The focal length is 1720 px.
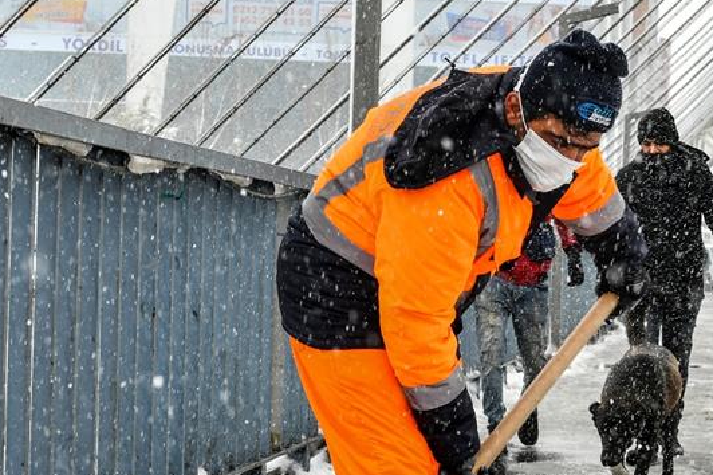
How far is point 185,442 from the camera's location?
249 inches

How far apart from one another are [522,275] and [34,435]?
1.86 meters

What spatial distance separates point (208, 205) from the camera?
6660 millimetres

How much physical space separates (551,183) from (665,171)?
4530 millimetres

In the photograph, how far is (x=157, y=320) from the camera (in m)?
5.98

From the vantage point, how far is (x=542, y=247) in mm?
6921

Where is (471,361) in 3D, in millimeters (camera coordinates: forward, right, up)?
(12957, 869, -940)

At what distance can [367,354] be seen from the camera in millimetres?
3929

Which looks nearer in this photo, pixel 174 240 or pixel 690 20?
pixel 174 240

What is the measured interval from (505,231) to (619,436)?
3.96 metres

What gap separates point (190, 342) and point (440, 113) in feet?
9.36

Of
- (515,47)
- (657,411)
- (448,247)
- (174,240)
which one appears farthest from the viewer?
(515,47)

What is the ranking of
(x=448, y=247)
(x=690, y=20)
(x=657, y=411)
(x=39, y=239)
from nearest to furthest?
1. (x=448, y=247)
2. (x=39, y=239)
3. (x=657, y=411)
4. (x=690, y=20)

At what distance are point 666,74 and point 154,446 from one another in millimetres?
18482

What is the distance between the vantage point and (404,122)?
3832 millimetres

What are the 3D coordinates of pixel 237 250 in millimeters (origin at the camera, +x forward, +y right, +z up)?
(7111, -488, -54)

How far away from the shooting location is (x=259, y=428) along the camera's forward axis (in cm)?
741

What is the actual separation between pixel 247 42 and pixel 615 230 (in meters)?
3.10

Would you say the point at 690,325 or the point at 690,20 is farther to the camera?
the point at 690,20

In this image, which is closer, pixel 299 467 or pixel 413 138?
pixel 413 138

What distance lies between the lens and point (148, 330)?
231 inches

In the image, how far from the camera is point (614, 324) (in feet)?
89.0

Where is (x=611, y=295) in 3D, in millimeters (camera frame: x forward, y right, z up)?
(4488, 671, -153)
